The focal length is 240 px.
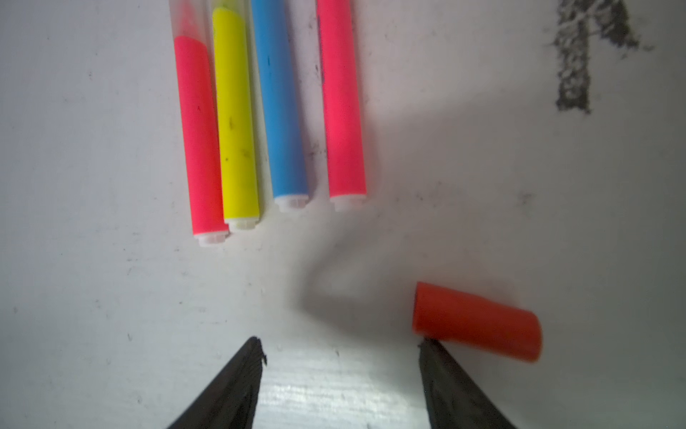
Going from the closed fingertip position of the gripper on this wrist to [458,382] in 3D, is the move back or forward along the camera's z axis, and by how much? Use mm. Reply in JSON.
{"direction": "back", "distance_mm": 25}

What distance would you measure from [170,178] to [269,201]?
0.210 feet

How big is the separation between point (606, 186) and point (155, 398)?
0.751 ft

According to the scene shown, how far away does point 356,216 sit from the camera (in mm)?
106

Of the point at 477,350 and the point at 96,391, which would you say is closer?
the point at 477,350

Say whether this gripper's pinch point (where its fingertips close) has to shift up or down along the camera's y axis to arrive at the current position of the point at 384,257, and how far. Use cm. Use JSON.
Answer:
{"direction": "up", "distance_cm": 3.2}

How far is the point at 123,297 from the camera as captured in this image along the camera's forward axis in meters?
0.144

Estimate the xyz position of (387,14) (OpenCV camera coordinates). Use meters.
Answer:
(0.020, -0.079, 0.103)

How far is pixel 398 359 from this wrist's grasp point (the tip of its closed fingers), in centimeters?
2.7

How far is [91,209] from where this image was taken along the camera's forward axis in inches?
6.01

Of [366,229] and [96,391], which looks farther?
[96,391]

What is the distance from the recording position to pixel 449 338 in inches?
3.46

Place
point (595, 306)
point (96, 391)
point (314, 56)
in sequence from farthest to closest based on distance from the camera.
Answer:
1. point (96, 391)
2. point (314, 56)
3. point (595, 306)

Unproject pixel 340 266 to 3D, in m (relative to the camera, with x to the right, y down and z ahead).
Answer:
(-0.001, 0.024, 0.108)

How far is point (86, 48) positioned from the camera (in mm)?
157

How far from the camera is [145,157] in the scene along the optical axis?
0.140 m

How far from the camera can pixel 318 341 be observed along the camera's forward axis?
11.1 centimetres

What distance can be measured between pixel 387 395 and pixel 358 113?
112 millimetres

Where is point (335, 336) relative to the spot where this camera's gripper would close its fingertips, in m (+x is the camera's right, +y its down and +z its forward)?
(-0.002, 0.003, 0.014)

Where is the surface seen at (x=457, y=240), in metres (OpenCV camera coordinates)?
(0.045, 0.011, 0.095)

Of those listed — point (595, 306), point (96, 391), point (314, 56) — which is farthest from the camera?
point (96, 391)

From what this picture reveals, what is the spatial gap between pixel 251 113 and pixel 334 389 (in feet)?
0.415

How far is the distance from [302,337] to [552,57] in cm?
14.6

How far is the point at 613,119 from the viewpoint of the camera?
8.2 centimetres

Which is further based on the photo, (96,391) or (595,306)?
(96,391)

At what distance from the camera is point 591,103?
8.4 cm

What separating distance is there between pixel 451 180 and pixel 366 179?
0.034 m
